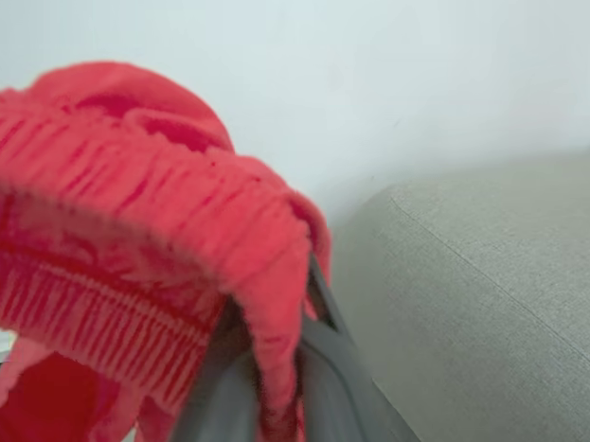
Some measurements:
the point at x=106, y=37 depth estimate (centimetres)	43.9
camera range to the point at x=325, y=97 (centimetres)	64.3
deeper object, the point at x=199, y=17 vs the point at x=551, y=192	point at x=551, y=192
the point at x=388, y=97 depth (from camera) (centimetres)	71.2
further back: the point at x=109, y=13 or the point at x=328, y=51	point at x=328, y=51
est. distance the point at x=328, y=51 to the point at x=106, y=37 (centimetres)	28.3
